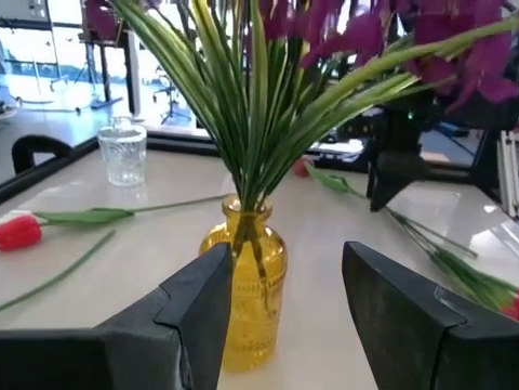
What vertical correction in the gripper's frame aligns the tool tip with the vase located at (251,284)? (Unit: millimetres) Down 67 millimetres
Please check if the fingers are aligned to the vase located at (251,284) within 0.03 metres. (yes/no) No
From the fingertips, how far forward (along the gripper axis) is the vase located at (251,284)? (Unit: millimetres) 87 millimetres
